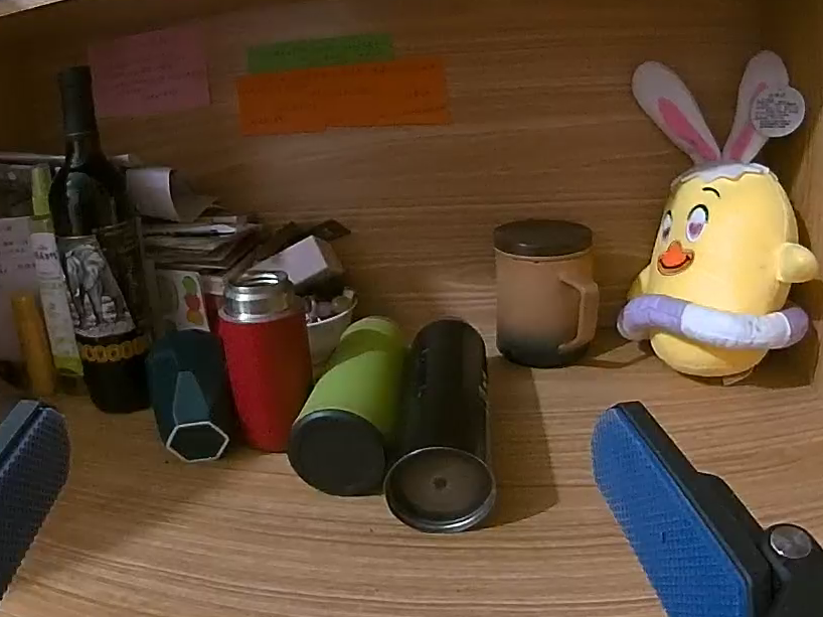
Is the 11 cm opening of the gripper wide enough for the red flask?
Yep

In the wrist camera image, does the brown mug need to be moved right or left to be at the red flask?
Left

